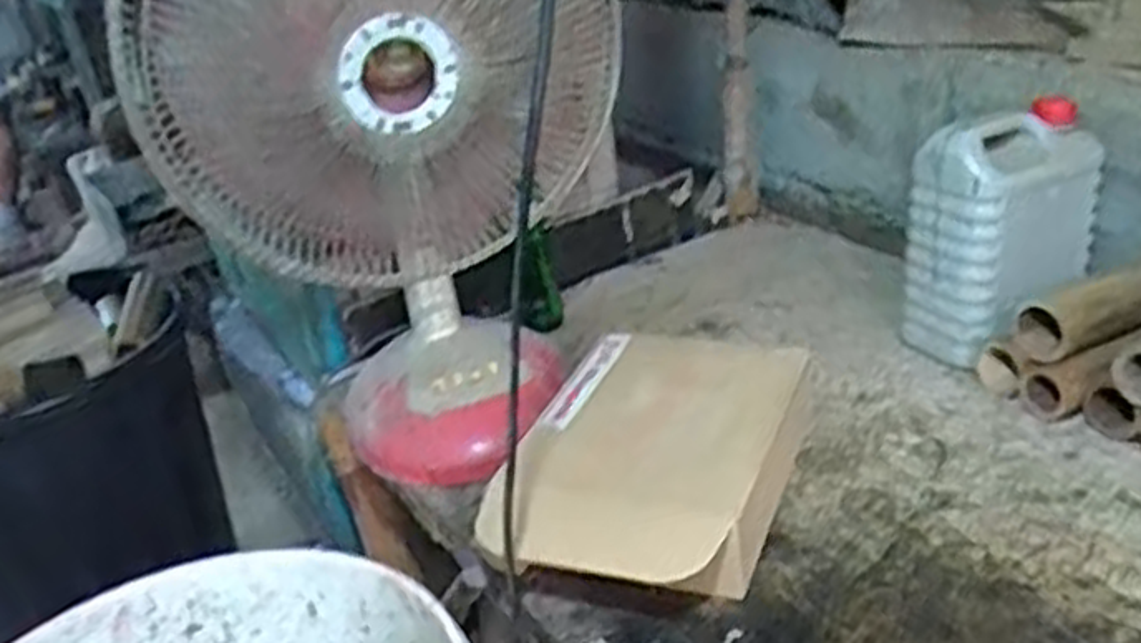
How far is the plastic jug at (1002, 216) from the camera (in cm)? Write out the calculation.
Opposite edges: (973, 119), (973, 367)
Actual size ≈ 24.5 cm
Size in pixels = 367 − 119 = 248 px
Focal length ≈ 1070 px
Distance from the camera = focal length × actual size ÷ size in pixels = 1070 × 24.5 ÷ 248 = 105.7 cm
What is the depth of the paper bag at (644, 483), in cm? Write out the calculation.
Opposite edges: (516, 462), (795, 462)
Actual size ≈ 23.1 cm
Size in pixels = 795 − 516 = 279 px
Distance from the camera = focal length × actual size ÷ size in pixels = 1070 × 23.1 ÷ 279 = 88.6 cm
